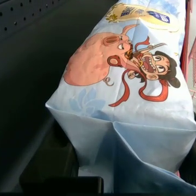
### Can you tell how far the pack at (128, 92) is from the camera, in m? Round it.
approx. 0.09 m

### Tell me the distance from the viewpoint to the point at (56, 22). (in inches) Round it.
approx. 15 in

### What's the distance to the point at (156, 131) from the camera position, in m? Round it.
approx. 0.08 m

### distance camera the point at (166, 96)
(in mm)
approx. 85 mm

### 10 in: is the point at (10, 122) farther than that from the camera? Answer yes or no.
no

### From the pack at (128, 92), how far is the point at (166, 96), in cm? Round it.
approx. 2 cm

